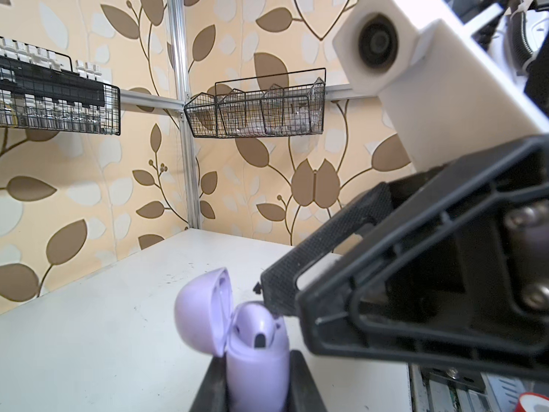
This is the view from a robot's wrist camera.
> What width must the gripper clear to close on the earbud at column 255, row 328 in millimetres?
around 14mm
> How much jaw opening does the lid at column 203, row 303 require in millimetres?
around 20mm
